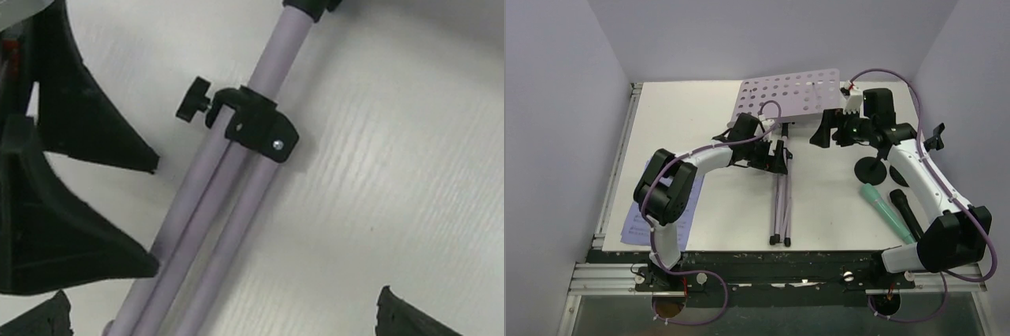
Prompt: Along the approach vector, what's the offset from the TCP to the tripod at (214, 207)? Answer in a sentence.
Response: The gripper's remaining advance to be level with the tripod at (214, 207) is 15 centimeters.

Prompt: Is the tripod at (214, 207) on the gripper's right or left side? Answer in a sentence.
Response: To reach the tripod at (214, 207), the hand has to go left.

